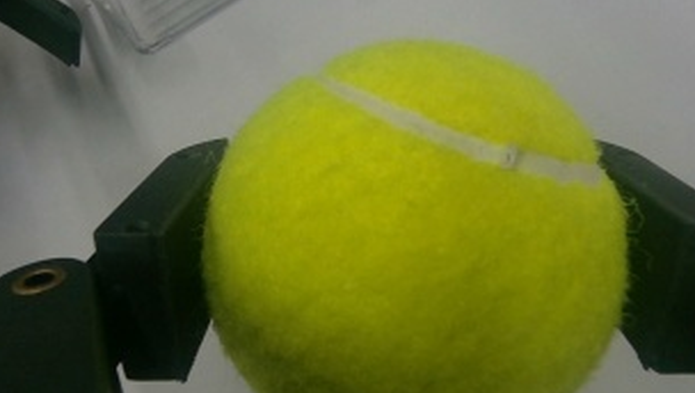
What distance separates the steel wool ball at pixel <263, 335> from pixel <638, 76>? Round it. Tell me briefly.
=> There isn't a steel wool ball in this view.
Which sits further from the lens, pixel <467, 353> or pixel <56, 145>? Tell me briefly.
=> Pixel <56, 145>.
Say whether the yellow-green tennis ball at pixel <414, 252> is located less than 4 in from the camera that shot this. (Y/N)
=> Y
